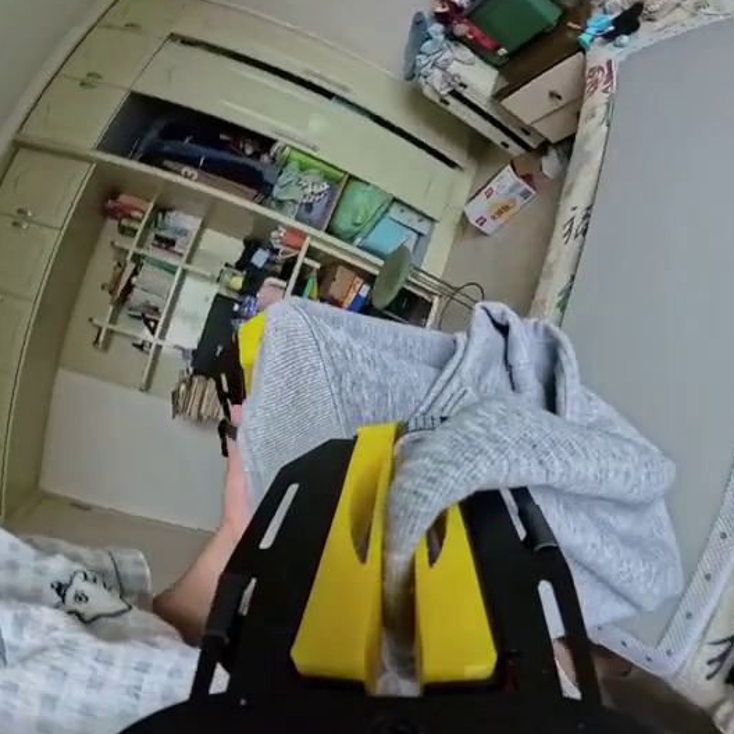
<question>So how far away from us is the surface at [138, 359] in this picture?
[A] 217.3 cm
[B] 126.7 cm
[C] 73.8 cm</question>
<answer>A</answer>
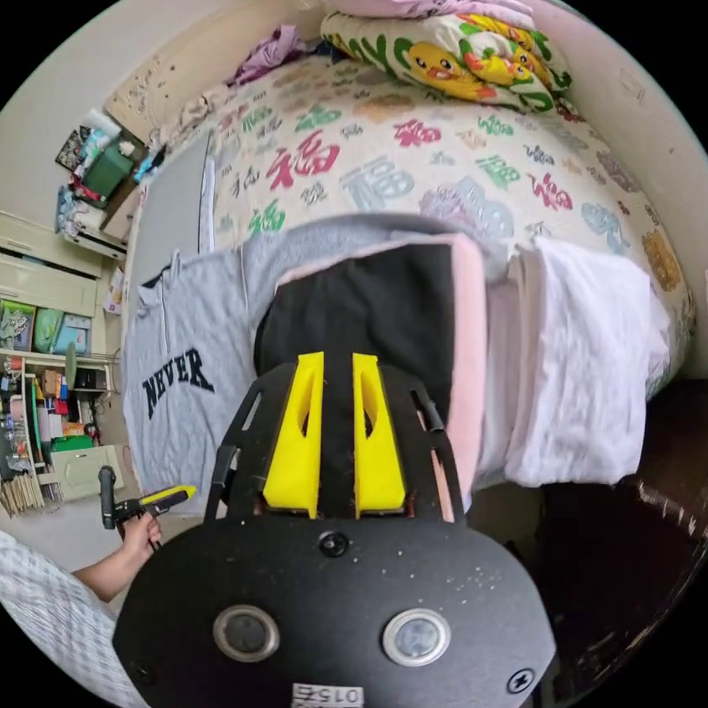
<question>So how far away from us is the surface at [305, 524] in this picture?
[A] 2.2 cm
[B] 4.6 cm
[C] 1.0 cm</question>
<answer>B</answer>
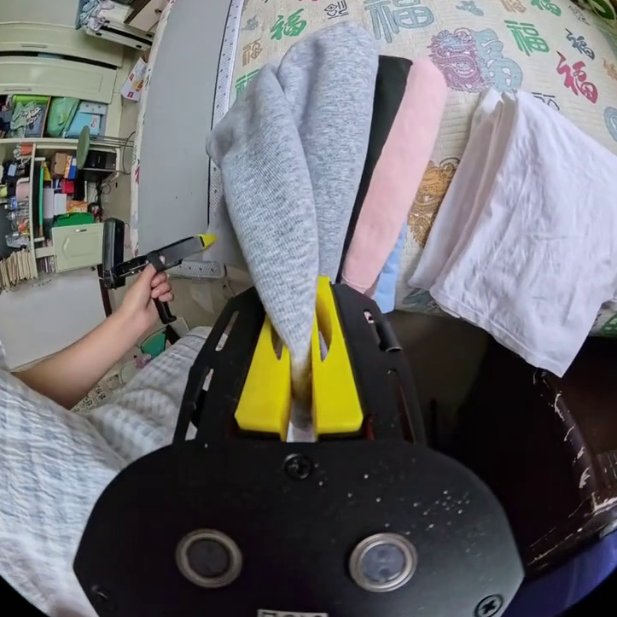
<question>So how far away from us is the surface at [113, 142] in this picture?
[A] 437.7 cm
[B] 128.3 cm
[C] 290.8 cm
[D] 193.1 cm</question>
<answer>B</answer>
